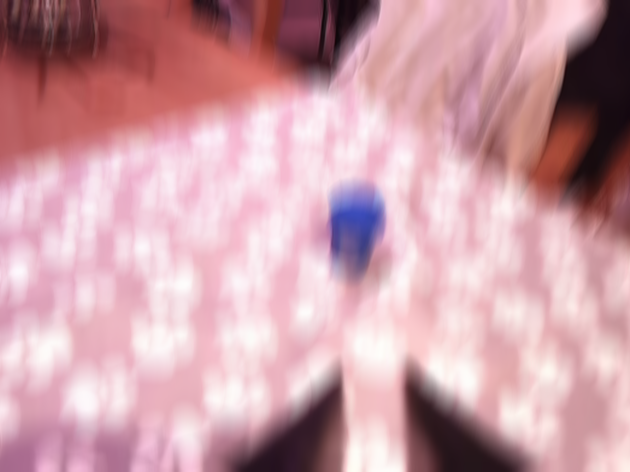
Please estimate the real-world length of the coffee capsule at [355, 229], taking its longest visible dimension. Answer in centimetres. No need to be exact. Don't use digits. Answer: Five centimetres.
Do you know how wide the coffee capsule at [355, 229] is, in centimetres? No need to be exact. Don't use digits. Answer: Three centimetres.
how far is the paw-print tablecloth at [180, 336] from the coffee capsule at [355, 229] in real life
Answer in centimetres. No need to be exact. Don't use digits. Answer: Eleven centimetres.
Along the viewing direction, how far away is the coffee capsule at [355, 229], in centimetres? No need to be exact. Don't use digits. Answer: Thirty-two centimetres.
